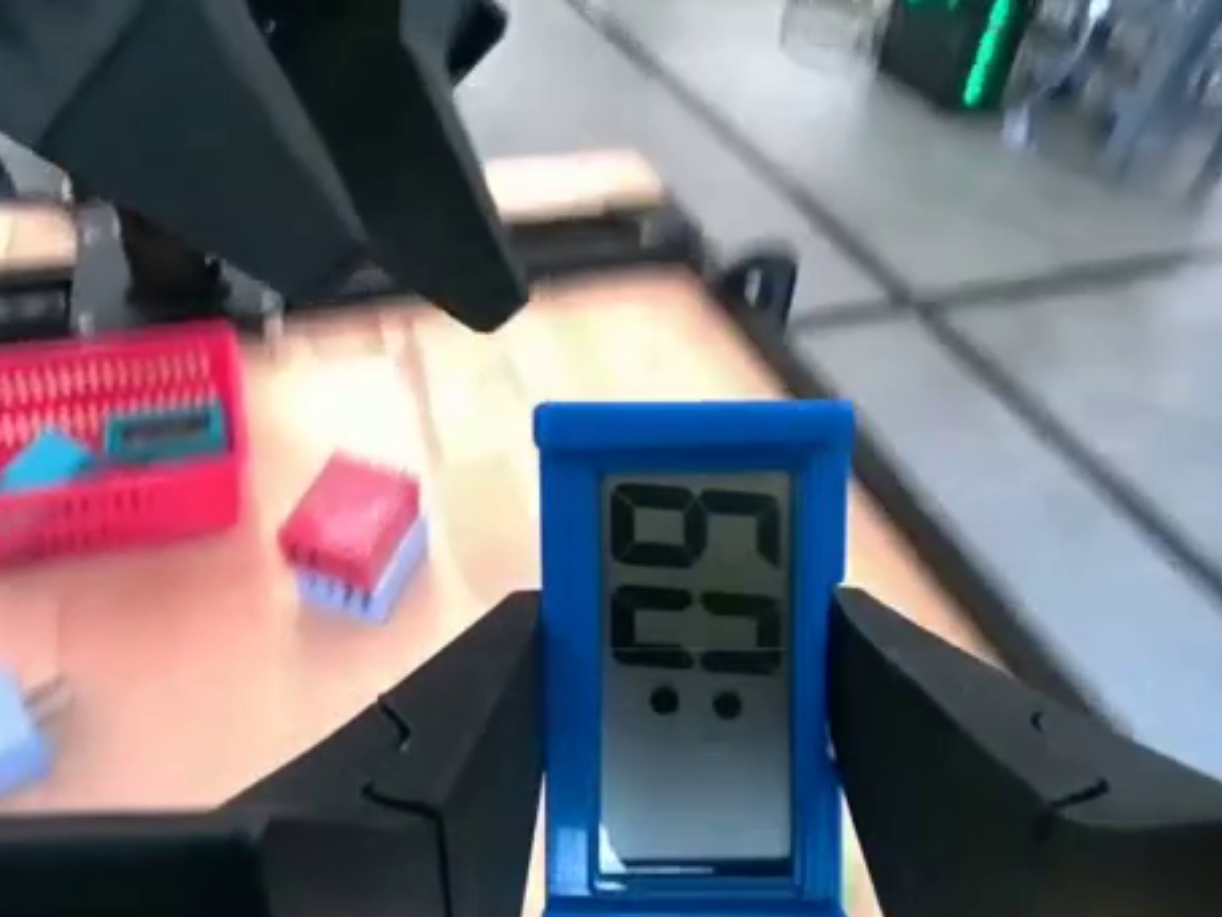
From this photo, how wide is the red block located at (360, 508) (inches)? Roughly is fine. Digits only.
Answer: 2
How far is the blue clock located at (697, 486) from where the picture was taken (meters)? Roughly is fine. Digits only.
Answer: 0.10
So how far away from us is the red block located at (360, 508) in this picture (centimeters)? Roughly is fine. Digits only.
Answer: 41
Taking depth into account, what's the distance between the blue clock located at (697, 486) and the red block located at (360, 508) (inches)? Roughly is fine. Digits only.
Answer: 13
